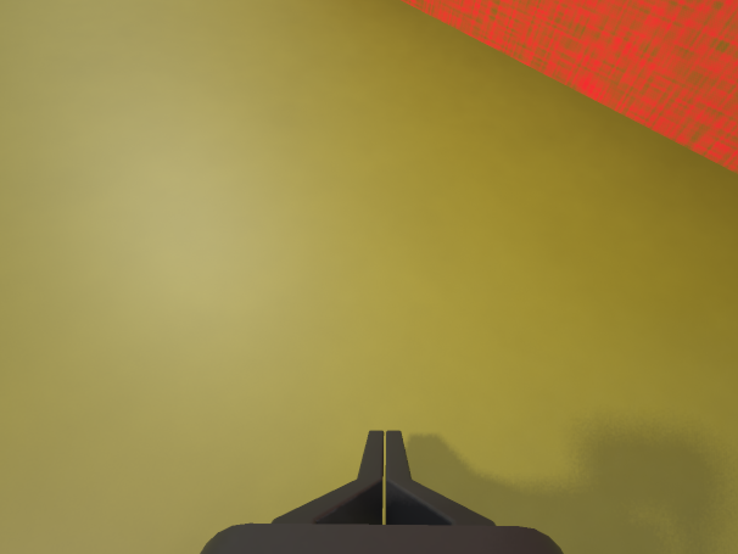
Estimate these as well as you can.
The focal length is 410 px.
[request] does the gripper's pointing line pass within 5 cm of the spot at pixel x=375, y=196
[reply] No.
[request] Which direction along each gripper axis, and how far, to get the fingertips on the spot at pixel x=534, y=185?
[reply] 10.6 cm right, 11.6 cm up, 16.0 cm forward.
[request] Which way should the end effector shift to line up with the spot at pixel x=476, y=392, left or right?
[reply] Right.
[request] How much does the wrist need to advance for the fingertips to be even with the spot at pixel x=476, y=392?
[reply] ~4.6 cm.
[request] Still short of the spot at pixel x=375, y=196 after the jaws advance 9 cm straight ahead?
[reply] Yes.
